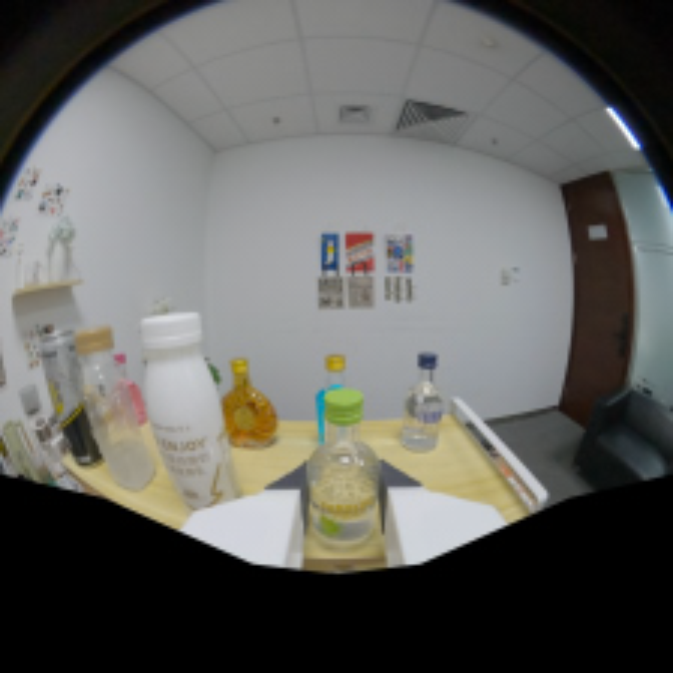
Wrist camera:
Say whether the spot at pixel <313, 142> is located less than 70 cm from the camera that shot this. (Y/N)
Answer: N
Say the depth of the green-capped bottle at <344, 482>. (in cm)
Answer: 10
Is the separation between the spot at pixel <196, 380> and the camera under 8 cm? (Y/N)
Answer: N
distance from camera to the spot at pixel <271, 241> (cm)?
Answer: 184
